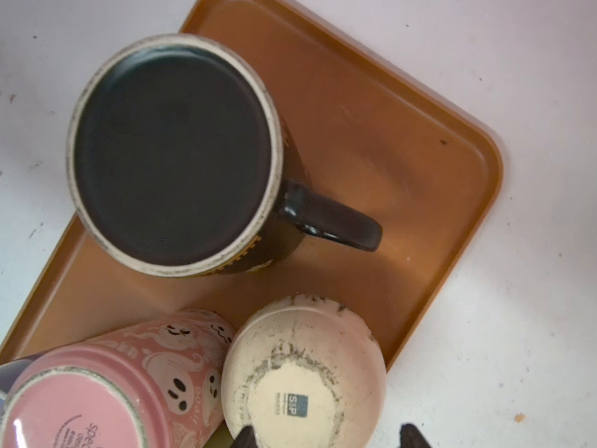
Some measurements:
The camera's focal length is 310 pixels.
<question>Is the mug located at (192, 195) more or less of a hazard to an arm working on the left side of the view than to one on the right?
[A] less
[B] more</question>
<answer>[B]</answer>
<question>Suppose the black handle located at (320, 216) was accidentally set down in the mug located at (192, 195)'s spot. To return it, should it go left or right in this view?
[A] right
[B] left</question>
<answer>[A]</answer>
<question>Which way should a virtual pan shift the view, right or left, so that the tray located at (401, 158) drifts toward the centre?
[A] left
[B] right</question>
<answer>[B]</answer>
